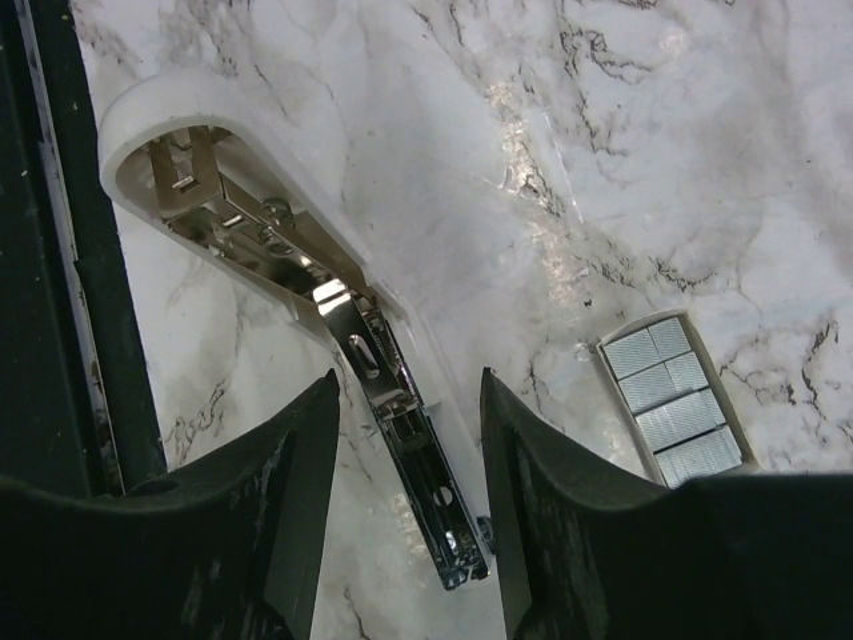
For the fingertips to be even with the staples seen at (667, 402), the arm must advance 0.3 inches.
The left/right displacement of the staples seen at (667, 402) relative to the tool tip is 3.3 inches to the right.
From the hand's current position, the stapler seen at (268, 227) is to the left.
